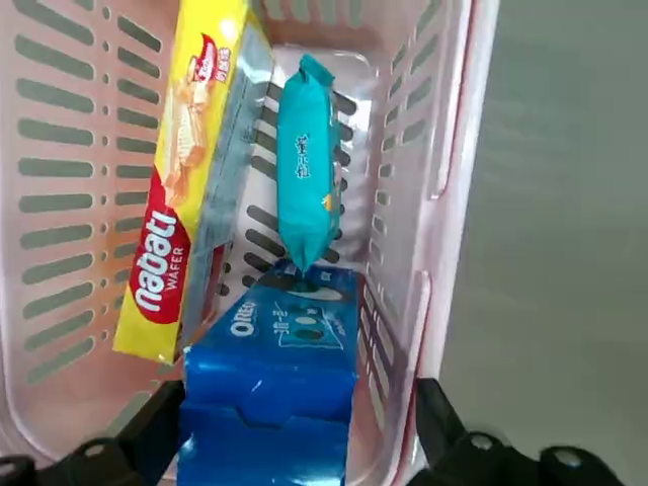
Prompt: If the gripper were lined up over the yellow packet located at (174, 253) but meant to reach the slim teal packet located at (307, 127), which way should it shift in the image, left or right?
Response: right

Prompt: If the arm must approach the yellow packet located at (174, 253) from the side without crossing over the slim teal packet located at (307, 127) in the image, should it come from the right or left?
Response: left

